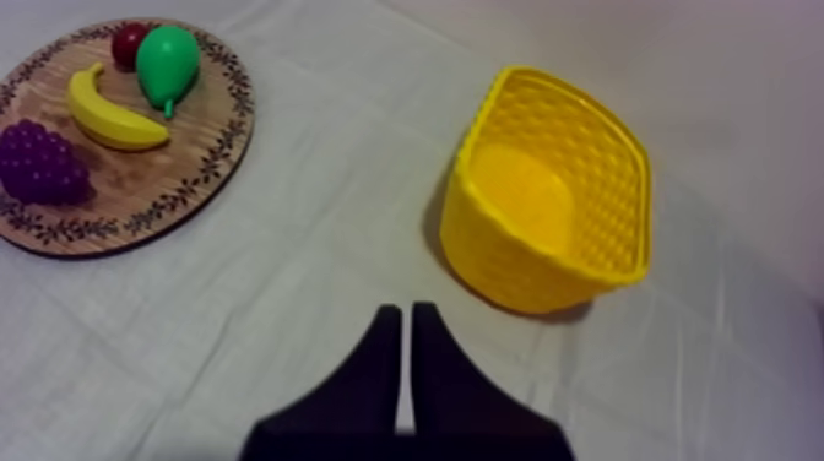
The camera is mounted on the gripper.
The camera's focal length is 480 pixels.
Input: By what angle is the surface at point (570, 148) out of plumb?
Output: 9°
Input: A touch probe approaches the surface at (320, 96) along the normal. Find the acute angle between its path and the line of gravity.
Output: 0°
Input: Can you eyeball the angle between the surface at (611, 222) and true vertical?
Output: 17°
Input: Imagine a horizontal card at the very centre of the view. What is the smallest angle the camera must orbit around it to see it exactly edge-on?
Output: 54°
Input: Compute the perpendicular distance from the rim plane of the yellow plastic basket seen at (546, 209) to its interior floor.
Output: 104 mm
